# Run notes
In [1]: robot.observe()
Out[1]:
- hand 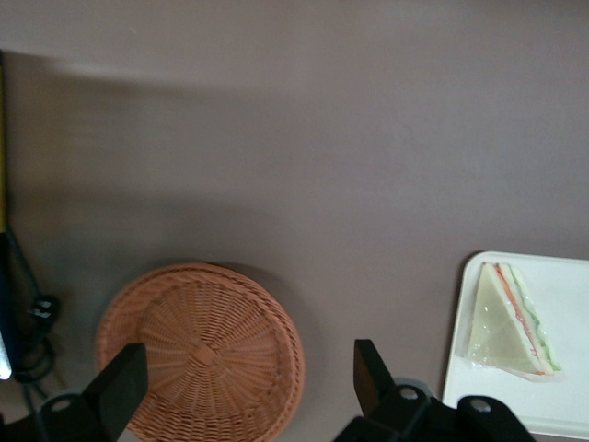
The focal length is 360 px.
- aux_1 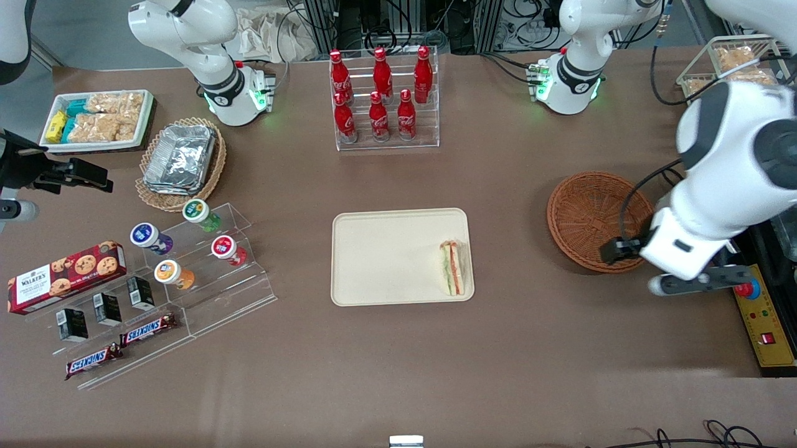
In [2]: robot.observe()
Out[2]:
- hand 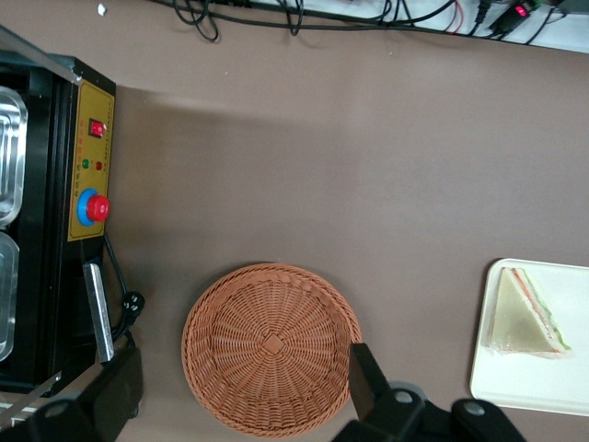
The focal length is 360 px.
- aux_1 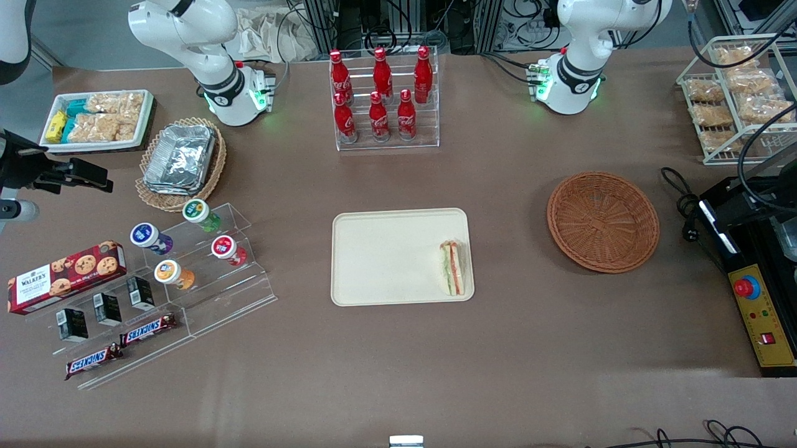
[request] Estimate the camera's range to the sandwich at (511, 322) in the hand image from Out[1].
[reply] About 19.2 inches.
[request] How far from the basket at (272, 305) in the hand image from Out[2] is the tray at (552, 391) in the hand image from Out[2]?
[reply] About 20.6 inches.
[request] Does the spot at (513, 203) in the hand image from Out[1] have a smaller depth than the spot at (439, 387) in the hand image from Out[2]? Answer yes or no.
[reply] Yes.
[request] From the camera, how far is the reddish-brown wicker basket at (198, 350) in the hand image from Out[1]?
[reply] About 20.8 inches.
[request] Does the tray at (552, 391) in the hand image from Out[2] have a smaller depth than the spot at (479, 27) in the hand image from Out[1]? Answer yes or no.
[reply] No.
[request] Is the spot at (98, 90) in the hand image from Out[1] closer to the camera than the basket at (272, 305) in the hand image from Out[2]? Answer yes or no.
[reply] Yes.
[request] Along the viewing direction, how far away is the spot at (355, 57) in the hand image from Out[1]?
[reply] About 18.6 inches.
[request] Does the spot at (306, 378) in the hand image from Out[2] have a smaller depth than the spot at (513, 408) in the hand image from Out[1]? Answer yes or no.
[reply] No.
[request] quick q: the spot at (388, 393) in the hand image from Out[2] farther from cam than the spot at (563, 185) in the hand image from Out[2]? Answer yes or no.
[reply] No.
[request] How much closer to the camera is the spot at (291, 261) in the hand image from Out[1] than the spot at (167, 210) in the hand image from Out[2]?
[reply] 3.9 inches.
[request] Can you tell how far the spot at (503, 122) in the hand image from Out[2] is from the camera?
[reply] About 23.7 inches.
